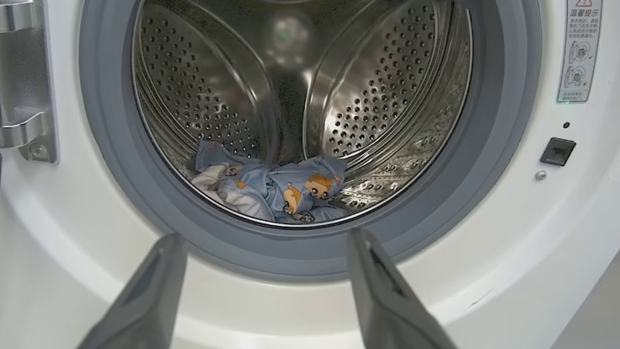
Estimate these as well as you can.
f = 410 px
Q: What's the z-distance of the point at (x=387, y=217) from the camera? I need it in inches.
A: 13.8
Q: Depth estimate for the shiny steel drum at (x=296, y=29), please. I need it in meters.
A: 0.489
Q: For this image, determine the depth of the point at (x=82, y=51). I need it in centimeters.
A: 23.1
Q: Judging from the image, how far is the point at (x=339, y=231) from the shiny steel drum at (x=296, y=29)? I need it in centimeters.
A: 26.1
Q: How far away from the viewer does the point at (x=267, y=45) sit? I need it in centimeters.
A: 50.1
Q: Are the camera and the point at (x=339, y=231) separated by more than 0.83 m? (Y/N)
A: N.
